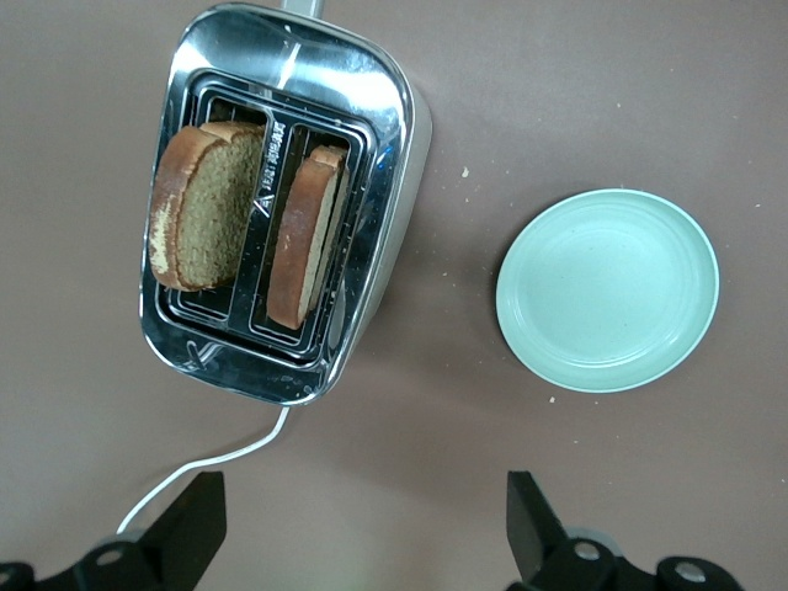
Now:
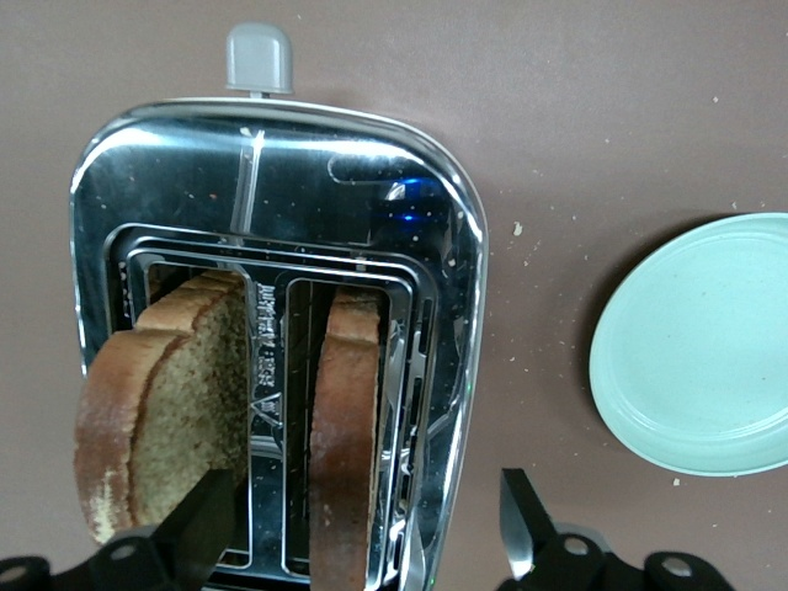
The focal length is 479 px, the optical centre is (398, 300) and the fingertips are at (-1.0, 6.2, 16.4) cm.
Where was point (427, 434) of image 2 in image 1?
[357, 235]
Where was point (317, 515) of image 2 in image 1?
[280, 243]
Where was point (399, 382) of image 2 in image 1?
[345, 204]
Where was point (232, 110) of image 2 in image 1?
[283, 15]
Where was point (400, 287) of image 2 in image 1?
[356, 140]
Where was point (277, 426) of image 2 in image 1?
[266, 218]
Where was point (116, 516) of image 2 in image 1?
[168, 225]
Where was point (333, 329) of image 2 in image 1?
[313, 156]
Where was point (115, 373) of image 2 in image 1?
[187, 142]
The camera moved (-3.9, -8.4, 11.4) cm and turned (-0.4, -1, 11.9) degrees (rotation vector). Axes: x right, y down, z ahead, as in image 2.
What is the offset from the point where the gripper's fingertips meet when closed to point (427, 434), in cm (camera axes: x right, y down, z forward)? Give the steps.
In image 1: (357, 235)
Lens distortion: small
With the camera's turn undone = (357, 235) rotated by (0.4, 1, -11.9) degrees = (352, 241)
Disparity in y = 241 - 434 = -193 px
Pixels from centre = 241 - 300 = -59 px
Depth = (focal length * move down - pixels from centre * move ahead) / disparity = (479 * (-8.4) - (-59) * 11.4) / (-193) = (-4023.6 - (-672.6)) / (-193) = -3351 / (-193) = 17.4 cm
Right of the camera = (x - centre x) * depth / focal length = (427 - 398) * 17.4 / 479 = 1.1 cm
Down from the camera = (y - centre y) * depth / focal length = (434 - 300) * 17.4 / 479 = 4.9 cm
From the fingertips = (right, down, depth) - fingertips = (1.1, 4.9, 17.4) - (-1.0, 6.2, 16.4) = (2.1, -1.3, 1.0) cm
Between the fingers? maybe
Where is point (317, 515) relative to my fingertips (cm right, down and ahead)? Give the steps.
In image 1: (280, 243)
Lens distortion: small
With the camera's turn undone = (280, 243) rotated by (0.4, 1, -11.9) degrees = (279, 264)
Disparity in y = 264 - 515 = -251 px
Pixels from centre = 264 - 300 = -36 px
Depth = (focal length * move down - pixels from centre * move ahead) / disparity = (479 * (-8.4) - (-36) * 11.4) / (-251) = (-4023.6 - (-410.4)) / (-251) = -3613.2 / (-251) = 14.4 cm
Right of the camera = (x - centre x) * depth / focal length = (317 - 398) * 14.4 / 479 = -2.4 cm
Down from the camera = (y - centre y) * depth / focal length = (515 - 300) * 14.4 / 479 = 6.5 cm
From the fingertips = (right, down, depth) - fingertips = (-2.4, 6.5, 14.4) - (-1.0, 6.2, 16.4) = (-1.4, 0.3, -2.0) cm
Between the fingers? yes
